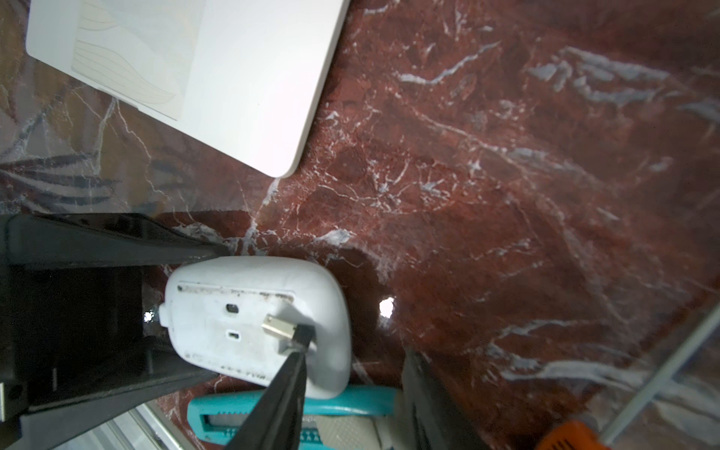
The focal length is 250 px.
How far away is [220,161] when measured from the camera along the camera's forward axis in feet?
0.494

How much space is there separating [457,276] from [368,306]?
4.2 cm

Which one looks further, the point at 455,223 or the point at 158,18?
the point at 158,18

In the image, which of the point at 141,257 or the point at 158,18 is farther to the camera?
the point at 158,18

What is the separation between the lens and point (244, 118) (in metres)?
0.129

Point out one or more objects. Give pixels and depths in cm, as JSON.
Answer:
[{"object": "receiver", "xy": [286, 331], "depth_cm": 9.9}, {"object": "marble table", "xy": [507, 194], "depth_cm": 9.4}]

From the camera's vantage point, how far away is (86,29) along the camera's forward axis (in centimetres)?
18.5

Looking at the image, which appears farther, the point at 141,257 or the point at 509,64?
the point at 141,257

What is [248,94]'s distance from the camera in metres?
0.128

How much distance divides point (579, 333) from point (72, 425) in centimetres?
21.6

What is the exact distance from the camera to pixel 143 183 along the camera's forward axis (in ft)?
0.594

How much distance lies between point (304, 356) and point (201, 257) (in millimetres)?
78

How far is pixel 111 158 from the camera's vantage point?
0.643ft

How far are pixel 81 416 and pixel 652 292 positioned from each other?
0.233 meters

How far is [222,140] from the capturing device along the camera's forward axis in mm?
135

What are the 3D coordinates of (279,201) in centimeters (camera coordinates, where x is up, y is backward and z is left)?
(1.0, -13.5, 4.0)

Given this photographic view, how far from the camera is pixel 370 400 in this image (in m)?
0.105

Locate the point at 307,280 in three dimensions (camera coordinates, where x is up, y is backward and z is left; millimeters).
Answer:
(-22, -103, 19)
